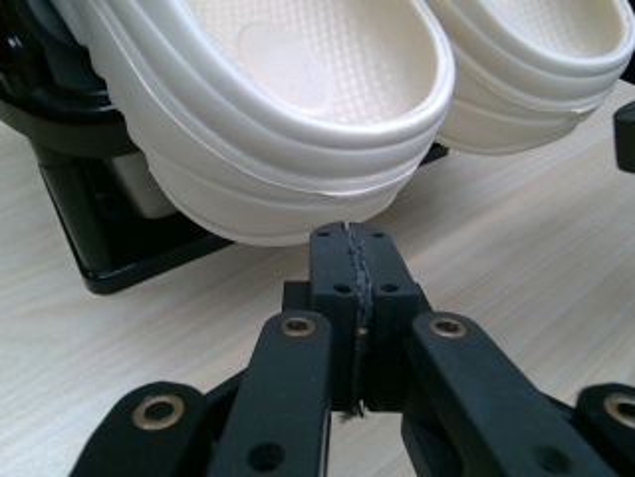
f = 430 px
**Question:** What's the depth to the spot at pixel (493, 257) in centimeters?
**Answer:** 26.3

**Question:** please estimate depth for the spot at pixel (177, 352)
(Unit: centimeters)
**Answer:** 20.4

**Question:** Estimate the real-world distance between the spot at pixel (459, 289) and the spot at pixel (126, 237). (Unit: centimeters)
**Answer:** 18.8

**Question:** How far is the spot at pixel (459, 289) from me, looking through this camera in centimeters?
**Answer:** 24.4

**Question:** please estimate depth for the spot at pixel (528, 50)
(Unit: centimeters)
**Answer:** 14.9

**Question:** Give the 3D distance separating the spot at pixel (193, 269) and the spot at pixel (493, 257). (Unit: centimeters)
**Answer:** 17.8

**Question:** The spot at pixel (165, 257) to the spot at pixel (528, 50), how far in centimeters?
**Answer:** 19.1

